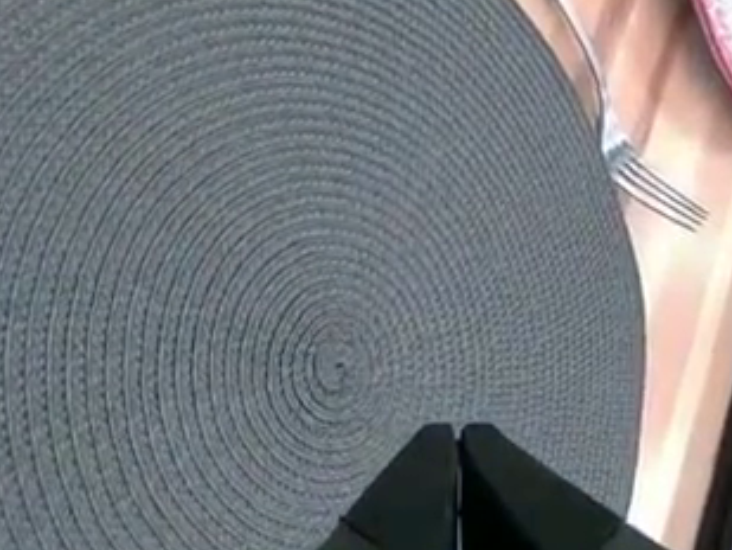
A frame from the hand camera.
Looking at this photo, what's the depth of the spot at (335, 463)?
Its depth is about 0.255 m.
Distance of the spot at (226, 84) from the lens?
I'd estimate 0.240 m.
What is the distance between the camera and the spot at (389, 354)?
Estimated at 0.272 m.
For this photo, is the spot at (534, 335) or the spot at (316, 463) closer to the camera?
The spot at (316, 463) sits closer.
What's the depth to the spot at (432, 385)?
Estimated at 0.283 m.
Next, the distance between the spot at (432, 385) and the spot at (226, 84).
That's roughly 0.128 m.
How far away from the viewer does the spot at (583, 24) sit?
The spot at (583, 24) sits about 0.357 m away.
Based on this photo, what's the distance between the spot at (316, 463) and the spot at (335, 463)?
Looks like 0.008 m.
